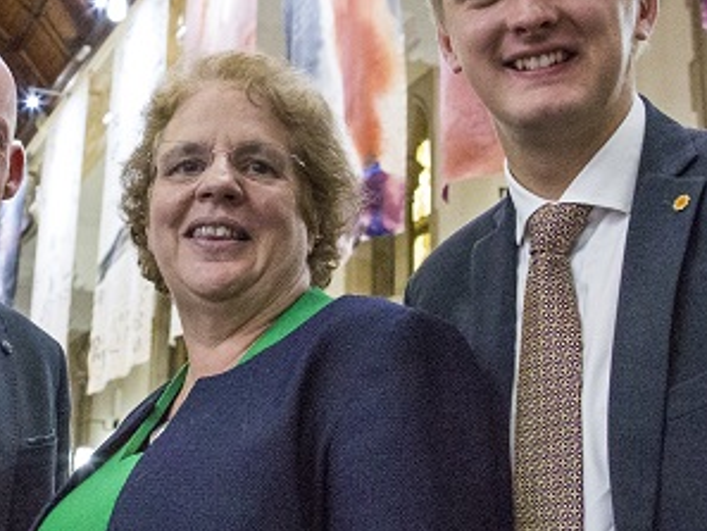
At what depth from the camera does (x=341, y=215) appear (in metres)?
2.00

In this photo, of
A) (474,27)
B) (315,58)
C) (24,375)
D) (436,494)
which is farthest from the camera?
(315,58)

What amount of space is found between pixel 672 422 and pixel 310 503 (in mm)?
434

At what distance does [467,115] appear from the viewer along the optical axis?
554cm

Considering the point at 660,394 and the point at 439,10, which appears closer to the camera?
the point at 660,394

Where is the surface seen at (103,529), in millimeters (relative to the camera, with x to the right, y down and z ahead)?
(-342, 363, 1710)

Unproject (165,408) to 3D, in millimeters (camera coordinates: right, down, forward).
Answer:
(-287, 218, 1916)

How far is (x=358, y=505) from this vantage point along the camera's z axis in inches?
58.6

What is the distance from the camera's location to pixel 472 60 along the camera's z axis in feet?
5.81

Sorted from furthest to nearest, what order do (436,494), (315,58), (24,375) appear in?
(315,58) > (24,375) > (436,494)

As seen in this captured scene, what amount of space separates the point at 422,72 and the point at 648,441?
31.8 feet

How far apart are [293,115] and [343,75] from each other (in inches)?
203

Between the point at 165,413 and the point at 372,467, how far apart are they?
517 millimetres

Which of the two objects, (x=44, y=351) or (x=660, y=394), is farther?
(x=44, y=351)

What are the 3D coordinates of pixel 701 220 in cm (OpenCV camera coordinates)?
(42, -6, 163)

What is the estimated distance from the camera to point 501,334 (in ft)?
5.85

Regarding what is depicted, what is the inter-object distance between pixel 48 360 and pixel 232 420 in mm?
1046

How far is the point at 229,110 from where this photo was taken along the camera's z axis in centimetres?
189

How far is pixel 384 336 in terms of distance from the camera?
1604mm

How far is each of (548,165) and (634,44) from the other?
207mm

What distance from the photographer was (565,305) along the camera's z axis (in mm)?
1730

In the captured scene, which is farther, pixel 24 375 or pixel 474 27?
pixel 24 375

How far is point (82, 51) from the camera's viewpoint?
16575 millimetres
